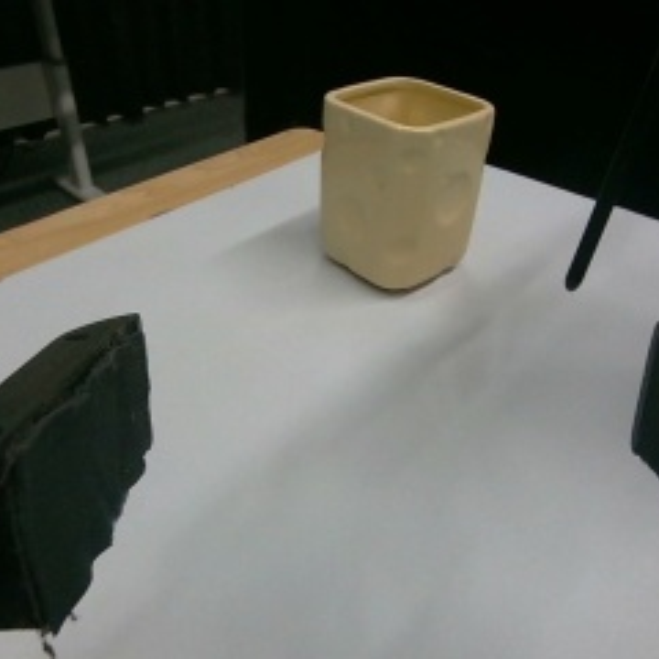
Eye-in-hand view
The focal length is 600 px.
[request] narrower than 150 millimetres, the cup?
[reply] Yes.
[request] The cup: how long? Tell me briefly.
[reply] Best guess, 142 millimetres.
